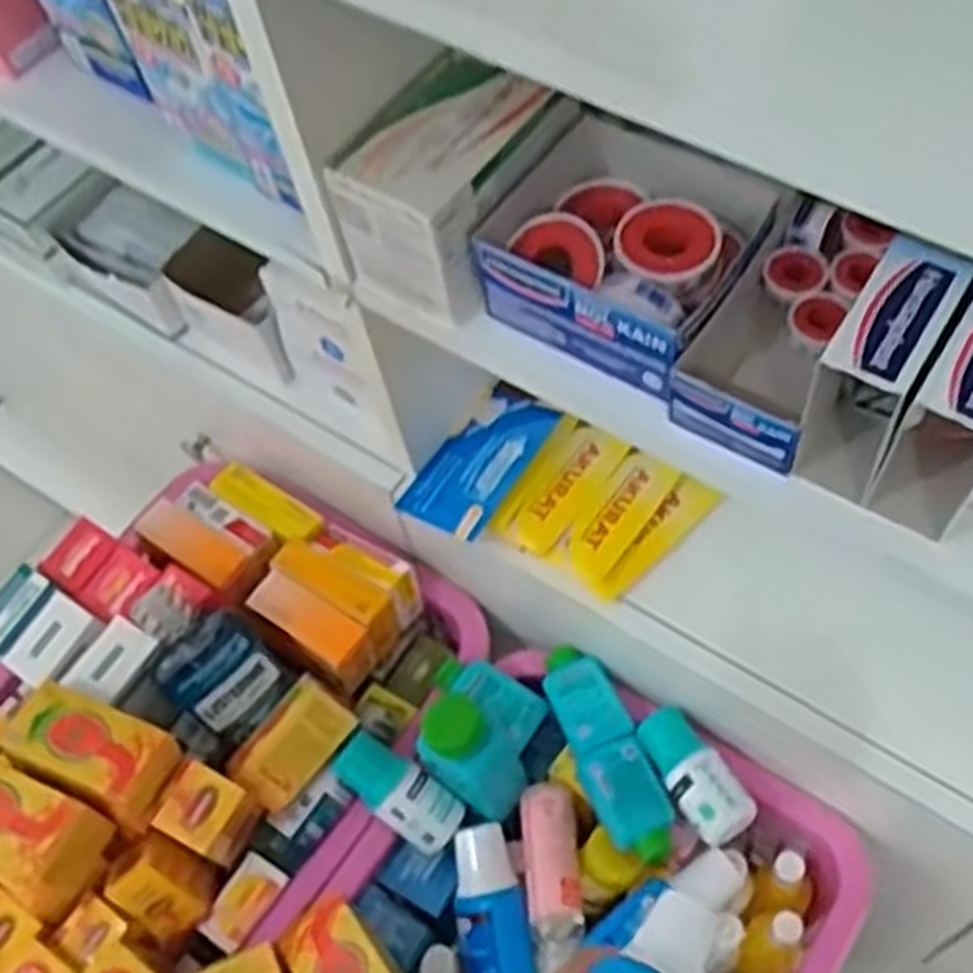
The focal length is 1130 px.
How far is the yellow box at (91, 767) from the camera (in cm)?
73.3
